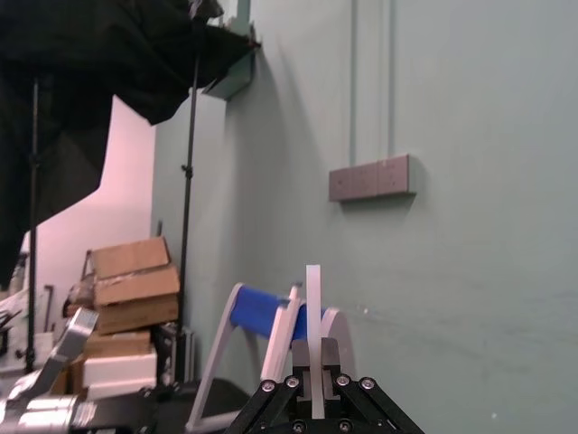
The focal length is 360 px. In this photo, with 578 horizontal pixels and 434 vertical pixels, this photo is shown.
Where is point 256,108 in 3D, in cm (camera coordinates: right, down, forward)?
(-14.1, -45.4, 140.8)

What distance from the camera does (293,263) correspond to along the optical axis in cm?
115.3

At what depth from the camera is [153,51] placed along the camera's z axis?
3.782 feet

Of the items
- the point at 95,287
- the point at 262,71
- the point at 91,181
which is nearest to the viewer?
the point at 91,181

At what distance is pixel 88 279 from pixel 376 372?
59.47 inches

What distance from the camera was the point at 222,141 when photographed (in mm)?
1647

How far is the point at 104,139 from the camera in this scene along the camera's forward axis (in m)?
1.26

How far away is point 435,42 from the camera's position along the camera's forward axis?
79.1 cm

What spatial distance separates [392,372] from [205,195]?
4.100ft

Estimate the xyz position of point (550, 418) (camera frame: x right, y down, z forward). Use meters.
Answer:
(0.423, 0.321, 0.580)

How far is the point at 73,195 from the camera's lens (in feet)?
3.90

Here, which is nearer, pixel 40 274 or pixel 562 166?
pixel 562 166

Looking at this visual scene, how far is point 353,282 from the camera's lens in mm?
944

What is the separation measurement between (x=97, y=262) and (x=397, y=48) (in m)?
1.62

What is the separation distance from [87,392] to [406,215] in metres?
1.59

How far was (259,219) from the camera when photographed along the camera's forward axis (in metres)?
1.34

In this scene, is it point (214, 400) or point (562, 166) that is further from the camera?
point (214, 400)

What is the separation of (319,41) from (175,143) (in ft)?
4.63

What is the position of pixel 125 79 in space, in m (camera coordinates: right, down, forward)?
(-0.559, -0.482, 1.185)

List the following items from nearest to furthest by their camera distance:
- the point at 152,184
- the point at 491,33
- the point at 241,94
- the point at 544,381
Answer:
the point at 544,381 < the point at 491,33 < the point at 241,94 < the point at 152,184

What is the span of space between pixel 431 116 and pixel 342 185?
0.28m

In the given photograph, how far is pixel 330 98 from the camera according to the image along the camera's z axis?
1.06 meters

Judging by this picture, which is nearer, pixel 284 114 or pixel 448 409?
pixel 448 409
